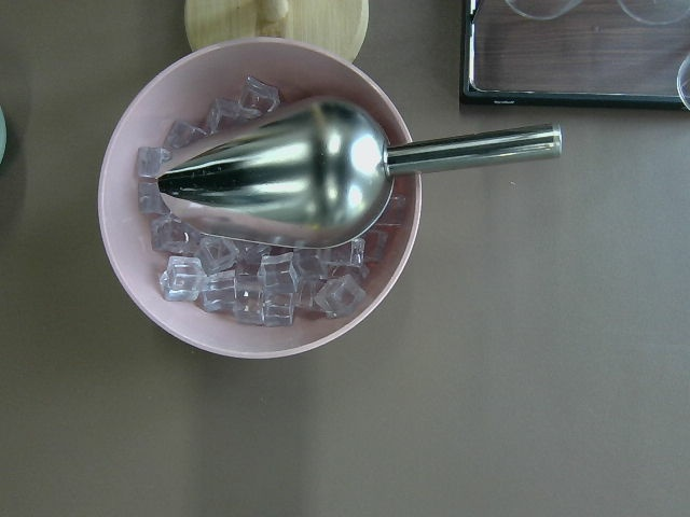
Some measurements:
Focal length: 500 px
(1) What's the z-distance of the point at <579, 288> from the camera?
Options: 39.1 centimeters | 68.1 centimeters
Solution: 39.1 centimeters
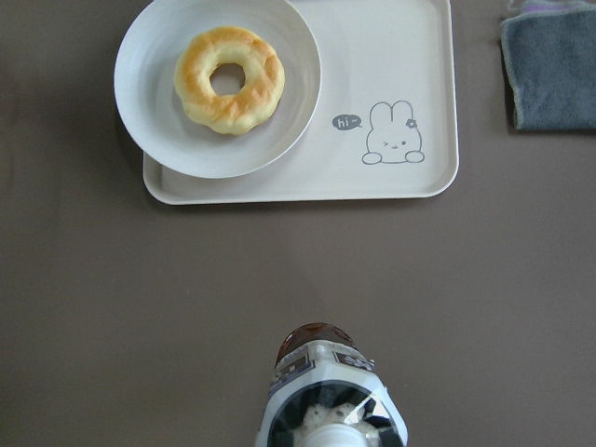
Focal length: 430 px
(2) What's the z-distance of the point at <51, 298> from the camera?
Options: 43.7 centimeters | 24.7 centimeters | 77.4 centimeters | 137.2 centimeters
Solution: 43.7 centimeters
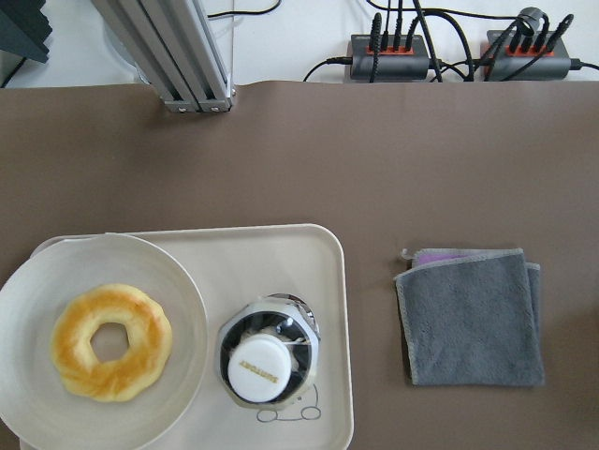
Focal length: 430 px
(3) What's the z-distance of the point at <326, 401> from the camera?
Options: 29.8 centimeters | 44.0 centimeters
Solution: 44.0 centimeters
